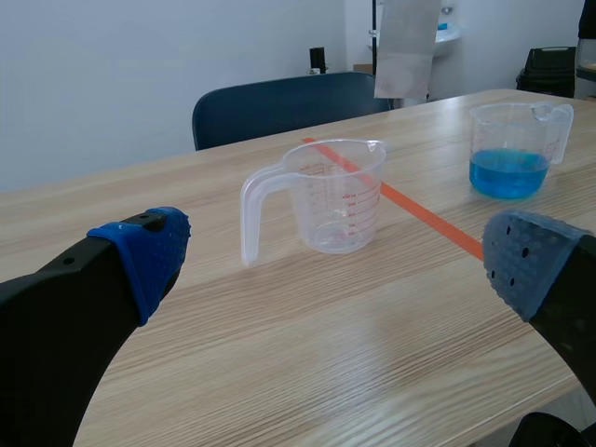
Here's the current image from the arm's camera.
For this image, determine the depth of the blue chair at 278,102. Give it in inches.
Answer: I'd estimate 31.3in.
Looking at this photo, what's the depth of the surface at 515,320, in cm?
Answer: The depth is 25.6cm.
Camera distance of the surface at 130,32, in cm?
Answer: The depth is 140.8cm.
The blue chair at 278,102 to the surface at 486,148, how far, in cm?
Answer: About 51.3cm.
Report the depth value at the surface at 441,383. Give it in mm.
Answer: The camera is 220mm from the surface at 441,383.
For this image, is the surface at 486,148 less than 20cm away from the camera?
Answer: no
